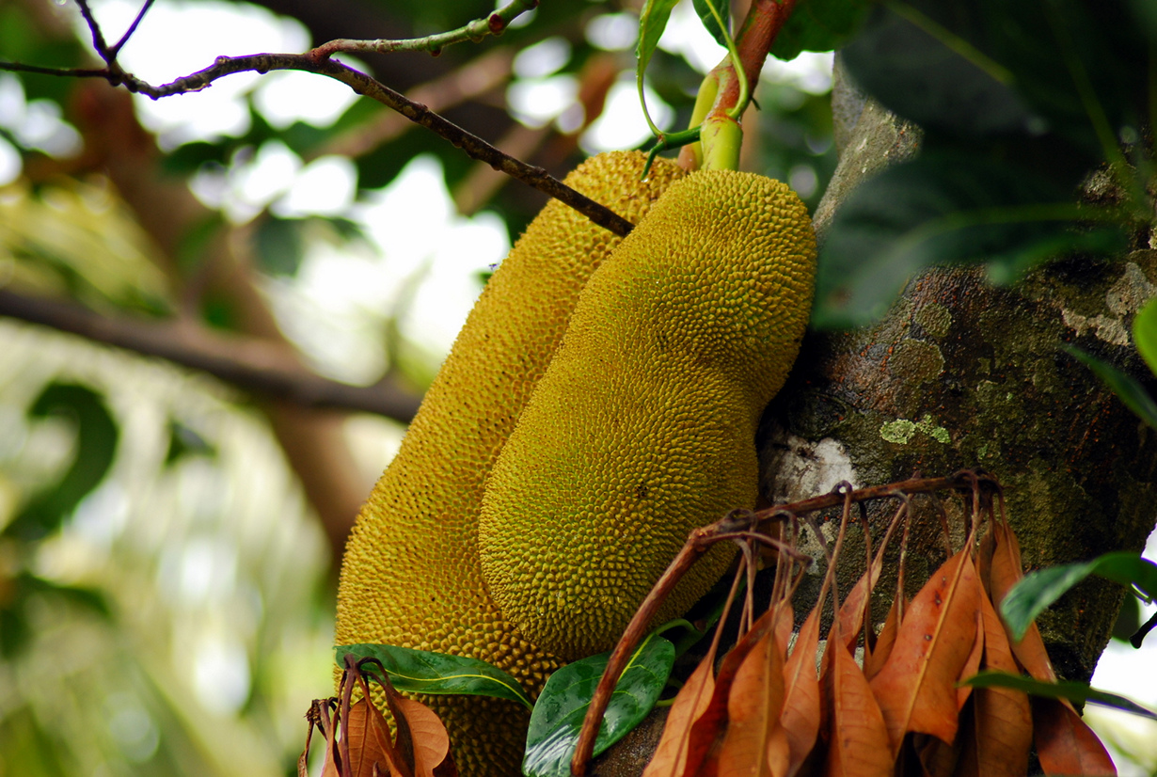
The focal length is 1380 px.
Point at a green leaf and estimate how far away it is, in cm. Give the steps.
Location: (944, 230)
Edges: (819, 261), (1116, 214)
Size in pixels = √((1116 − 819)² + (261 − 214)²) = 301 px
Physical size ≈ 15.7 cm
Distance = focal length × physical size ÷ size in pixels = 1380 × 15.7 ÷ 301 = 72.0 cm
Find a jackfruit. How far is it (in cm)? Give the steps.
Location: (649, 413)
Edges: (534, 642), (768, 181)
Size in pixels = √((768 − 534)² + (642 − 181)²) = 517 px
Physical size ≈ 39.1 cm
Distance = focal length × physical size ÷ size in pixels = 1380 × 39.1 ÷ 517 = 104.4 cm
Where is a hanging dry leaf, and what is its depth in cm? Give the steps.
Location: (929, 655)
Edges: (895, 756), (966, 548)
Size in pixels = √((966 − 895)² + (756 − 548)²) = 220 px
Physical size ≈ 13.1 cm
Distance = focal length × physical size ÷ size in pixels = 1380 × 13.1 ÷ 220 = 82.2 cm
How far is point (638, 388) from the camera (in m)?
1.045
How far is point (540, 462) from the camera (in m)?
1.033
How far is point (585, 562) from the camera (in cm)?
100.2
